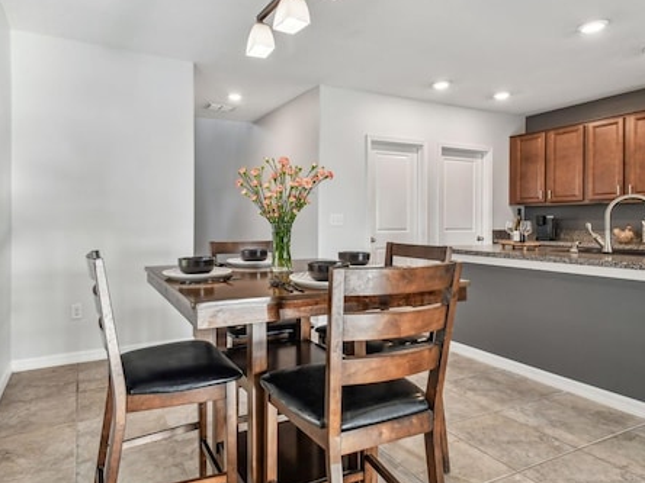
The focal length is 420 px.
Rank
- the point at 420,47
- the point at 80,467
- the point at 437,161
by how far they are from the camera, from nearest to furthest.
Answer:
the point at 80,467, the point at 420,47, the point at 437,161

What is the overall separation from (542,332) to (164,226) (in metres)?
2.92

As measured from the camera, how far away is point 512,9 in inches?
107

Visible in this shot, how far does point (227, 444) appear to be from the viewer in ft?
4.56

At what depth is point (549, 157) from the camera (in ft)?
16.7

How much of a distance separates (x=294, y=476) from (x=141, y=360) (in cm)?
73

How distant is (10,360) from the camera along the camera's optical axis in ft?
9.00

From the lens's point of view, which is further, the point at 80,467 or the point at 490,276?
the point at 490,276

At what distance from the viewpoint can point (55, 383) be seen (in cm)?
263

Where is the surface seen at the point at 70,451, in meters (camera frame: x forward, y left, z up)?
(1.90, 1.20, -1.00)

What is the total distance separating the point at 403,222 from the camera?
484 centimetres

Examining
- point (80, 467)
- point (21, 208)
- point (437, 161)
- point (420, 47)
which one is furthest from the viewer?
point (437, 161)

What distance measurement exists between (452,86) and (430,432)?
3.77 meters

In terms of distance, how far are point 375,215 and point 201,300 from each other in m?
3.60

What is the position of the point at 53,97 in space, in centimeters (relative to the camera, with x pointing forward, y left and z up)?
(282, 200, 106)

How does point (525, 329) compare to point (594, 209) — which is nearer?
point (525, 329)

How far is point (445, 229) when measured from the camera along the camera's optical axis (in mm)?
5112

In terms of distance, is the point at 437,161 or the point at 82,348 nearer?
the point at 82,348

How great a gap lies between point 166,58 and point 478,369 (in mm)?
3480

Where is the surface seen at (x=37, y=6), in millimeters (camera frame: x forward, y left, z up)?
(2351, 1795, 1481)

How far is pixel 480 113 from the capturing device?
17.1 ft

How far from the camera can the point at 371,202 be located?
4590 millimetres

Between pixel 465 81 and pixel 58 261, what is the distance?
3.94m
